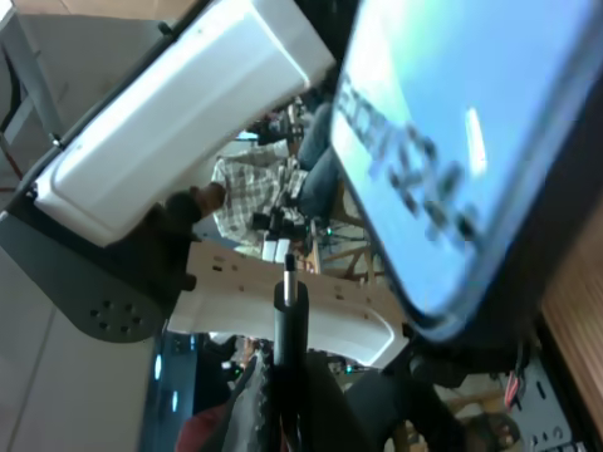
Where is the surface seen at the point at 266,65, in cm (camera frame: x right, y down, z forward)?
(-1.6, -7.5, 19.1)

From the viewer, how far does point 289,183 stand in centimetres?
204.8

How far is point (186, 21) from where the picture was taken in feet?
0.658

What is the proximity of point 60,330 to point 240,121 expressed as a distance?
452.0cm

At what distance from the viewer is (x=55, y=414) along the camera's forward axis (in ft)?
11.754

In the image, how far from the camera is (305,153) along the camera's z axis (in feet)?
6.690

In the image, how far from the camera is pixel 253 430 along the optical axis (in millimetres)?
60

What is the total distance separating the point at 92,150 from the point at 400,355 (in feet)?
0.920

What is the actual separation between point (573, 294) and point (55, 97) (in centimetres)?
454.7

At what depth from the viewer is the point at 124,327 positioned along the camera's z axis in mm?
271

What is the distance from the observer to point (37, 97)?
11.896 ft

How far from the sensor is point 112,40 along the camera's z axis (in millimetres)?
3672

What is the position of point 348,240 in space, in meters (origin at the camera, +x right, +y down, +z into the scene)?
(0.282, 0.086, 2.442)

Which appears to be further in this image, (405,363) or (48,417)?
(48,417)

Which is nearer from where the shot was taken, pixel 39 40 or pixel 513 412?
pixel 513 412

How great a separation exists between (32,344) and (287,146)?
3.143 m

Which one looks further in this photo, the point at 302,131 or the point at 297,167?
the point at 302,131
